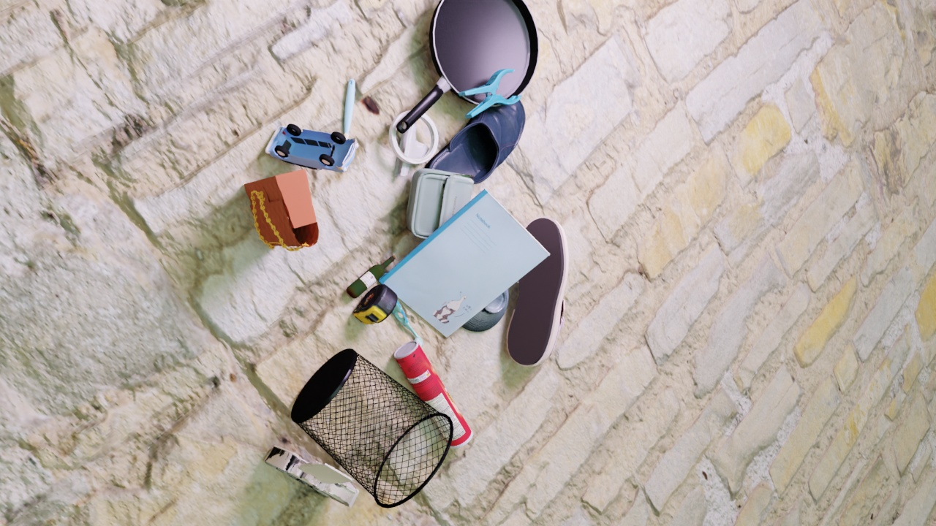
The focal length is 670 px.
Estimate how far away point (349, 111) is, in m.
1.129
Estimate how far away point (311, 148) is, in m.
1.025
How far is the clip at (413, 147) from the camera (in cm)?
119.4
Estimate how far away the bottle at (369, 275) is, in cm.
116.8
